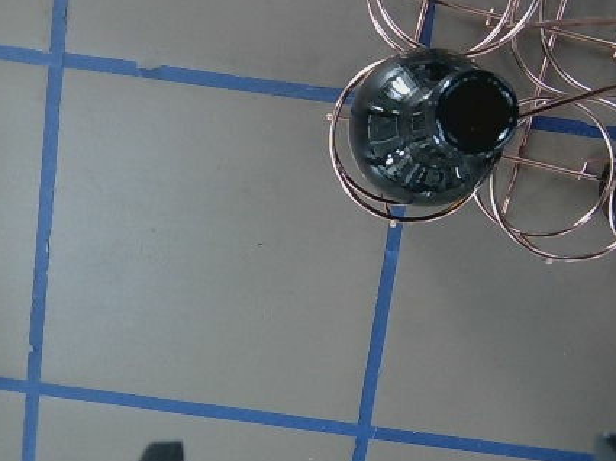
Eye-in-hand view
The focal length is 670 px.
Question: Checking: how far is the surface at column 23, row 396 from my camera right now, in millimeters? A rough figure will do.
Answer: Approx. 509 mm.

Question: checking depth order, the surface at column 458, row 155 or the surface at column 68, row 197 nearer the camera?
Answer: The surface at column 458, row 155.

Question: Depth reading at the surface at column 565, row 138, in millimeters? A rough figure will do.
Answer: Approx. 445 mm.

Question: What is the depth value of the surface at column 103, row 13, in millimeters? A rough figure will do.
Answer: Approx. 449 mm.

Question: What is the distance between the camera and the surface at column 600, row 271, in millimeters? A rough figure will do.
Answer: Approx. 464 mm.

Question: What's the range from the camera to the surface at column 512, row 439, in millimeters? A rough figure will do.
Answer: Approx. 493 mm.

